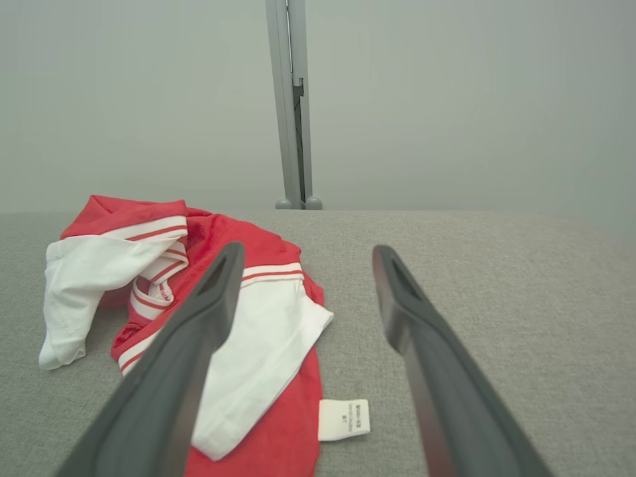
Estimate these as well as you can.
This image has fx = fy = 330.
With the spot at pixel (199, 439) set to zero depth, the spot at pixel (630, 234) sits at five hundred thirty-five millimetres.
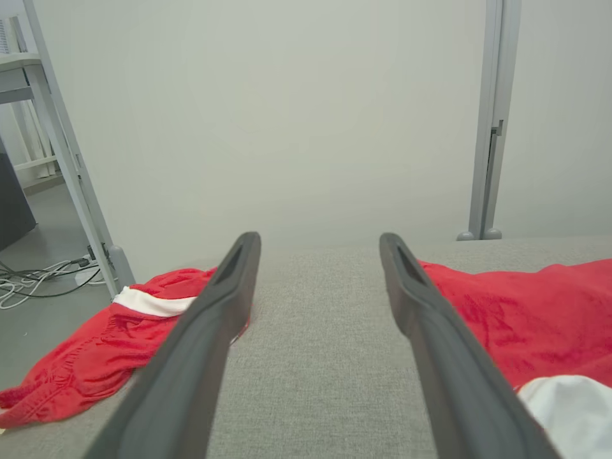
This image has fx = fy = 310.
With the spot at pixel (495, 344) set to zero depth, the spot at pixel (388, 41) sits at three hundred forty-nine millimetres.
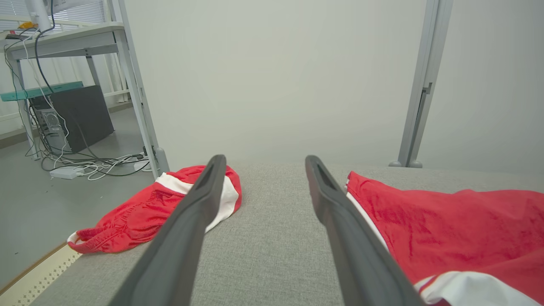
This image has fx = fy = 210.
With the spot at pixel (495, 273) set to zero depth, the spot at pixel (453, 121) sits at four hundred fifty-one millimetres.
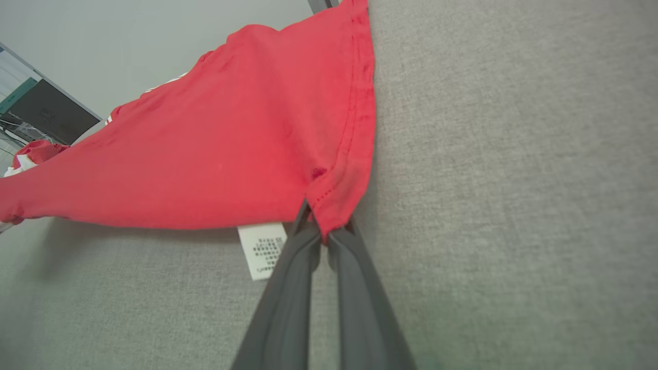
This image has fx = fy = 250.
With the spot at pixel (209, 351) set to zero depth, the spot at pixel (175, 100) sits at one hundred forty-three millimetres.
